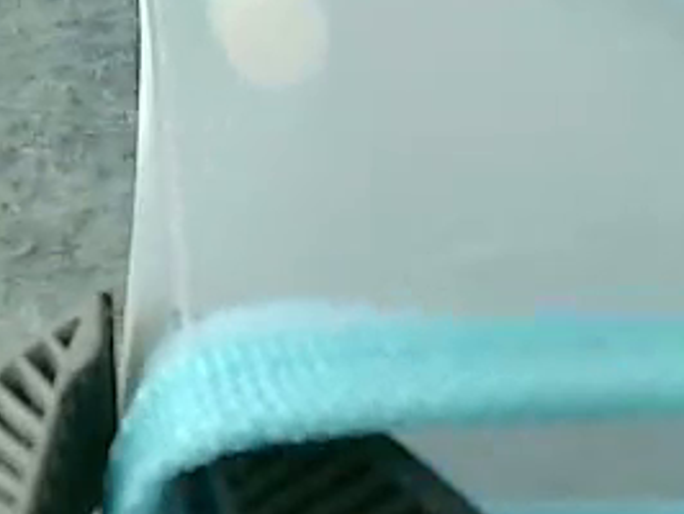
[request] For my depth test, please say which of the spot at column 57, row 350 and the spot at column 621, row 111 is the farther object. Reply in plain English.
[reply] The spot at column 621, row 111 is deeper.
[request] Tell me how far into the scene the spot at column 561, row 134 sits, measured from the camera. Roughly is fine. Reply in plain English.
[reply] I'd say 0.22m.
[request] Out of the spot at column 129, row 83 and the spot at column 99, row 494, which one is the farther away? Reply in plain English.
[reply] The farther one is the spot at column 129, row 83.
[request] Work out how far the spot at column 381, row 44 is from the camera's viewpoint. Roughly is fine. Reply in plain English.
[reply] Roughly 0.23m.
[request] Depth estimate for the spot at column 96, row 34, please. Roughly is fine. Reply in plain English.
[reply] Roughly 0.26m from the viewpoint.
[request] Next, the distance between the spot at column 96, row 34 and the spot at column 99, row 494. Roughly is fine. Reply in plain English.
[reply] roughly 0.17m
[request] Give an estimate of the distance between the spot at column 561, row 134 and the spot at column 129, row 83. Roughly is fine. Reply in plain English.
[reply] I get 0.09m.
